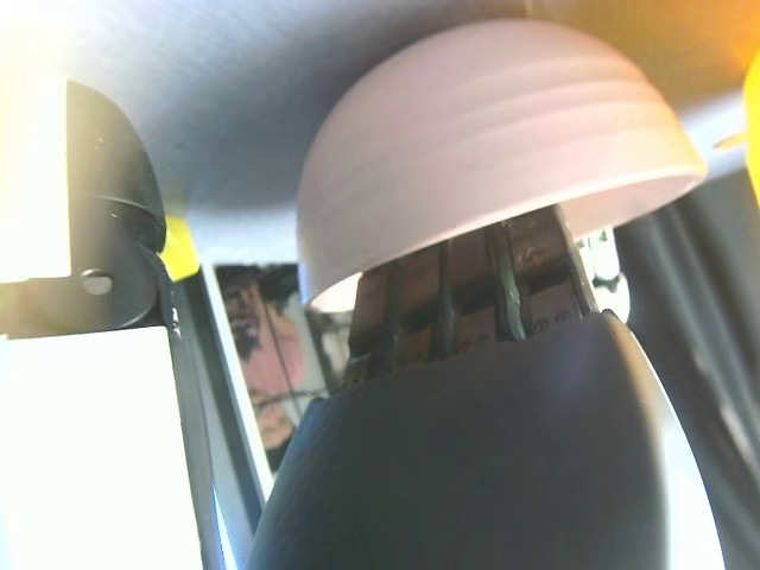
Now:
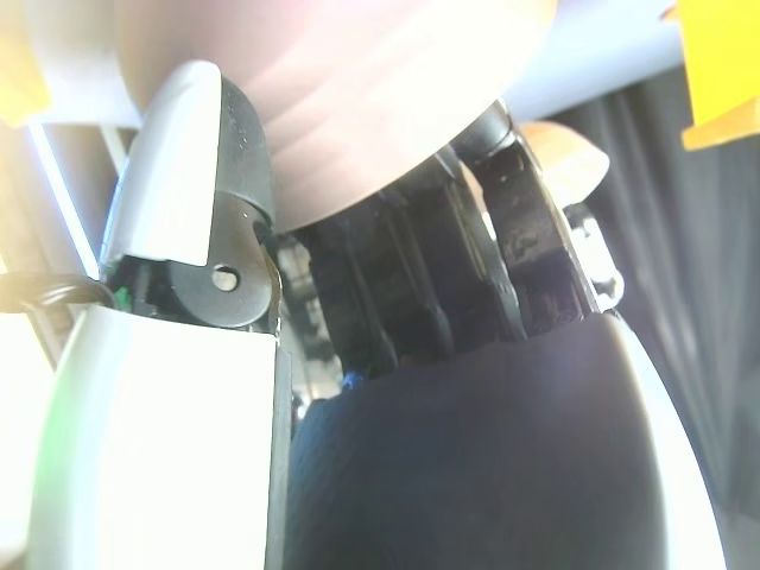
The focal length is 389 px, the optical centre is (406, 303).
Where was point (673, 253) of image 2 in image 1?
[743, 358]
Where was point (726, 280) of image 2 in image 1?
out of view
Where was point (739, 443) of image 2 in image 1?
out of view
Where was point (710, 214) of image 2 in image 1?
out of view
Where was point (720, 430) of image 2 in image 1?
out of view
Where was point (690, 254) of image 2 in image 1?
out of view
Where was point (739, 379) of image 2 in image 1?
out of view
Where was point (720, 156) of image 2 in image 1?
out of view
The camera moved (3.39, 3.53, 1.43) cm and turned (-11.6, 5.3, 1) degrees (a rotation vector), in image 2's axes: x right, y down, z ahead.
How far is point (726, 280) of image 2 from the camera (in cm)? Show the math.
Same point in image 1: out of view, so can't triangulate
Depth: about 70.0 cm
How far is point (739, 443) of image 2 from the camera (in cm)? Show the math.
Same point in image 1: out of view, so can't triangulate
Depth: about 73.3 cm
